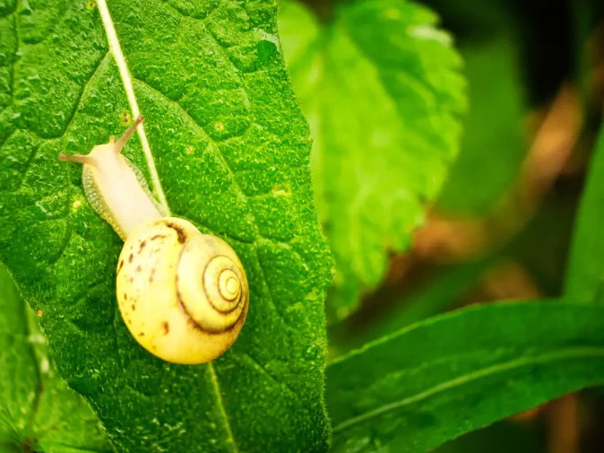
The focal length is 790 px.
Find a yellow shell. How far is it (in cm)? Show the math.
Location: (181, 291)
Endpoints: (143, 224), (217, 355)
Size in pixels = sqrt((217 - 143)**2 + (355 - 224)**2) = 150 px
True size ~ 1.5 cm
Depth = focal length * true size / size in pixels = 790 * 1.5 / 150 = 7.9 cm
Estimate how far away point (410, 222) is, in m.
0.111
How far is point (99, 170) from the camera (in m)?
0.081
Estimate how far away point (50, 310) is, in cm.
7.8
